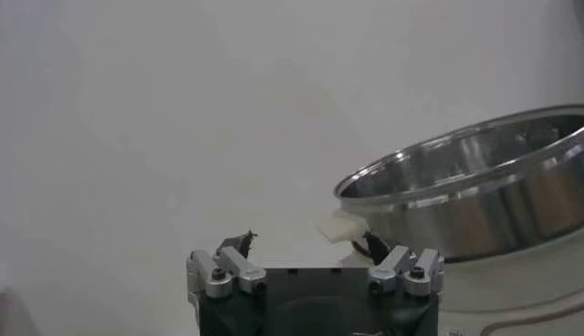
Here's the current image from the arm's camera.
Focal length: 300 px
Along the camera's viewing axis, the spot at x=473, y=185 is 24.4 cm out.
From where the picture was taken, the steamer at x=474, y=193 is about 24.5 cm away.
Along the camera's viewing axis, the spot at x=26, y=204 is 58.9 cm out.
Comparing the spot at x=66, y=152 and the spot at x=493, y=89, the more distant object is the spot at x=493, y=89.
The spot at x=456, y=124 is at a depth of 75.2 cm.
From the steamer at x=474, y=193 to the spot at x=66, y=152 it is 70.7 cm.
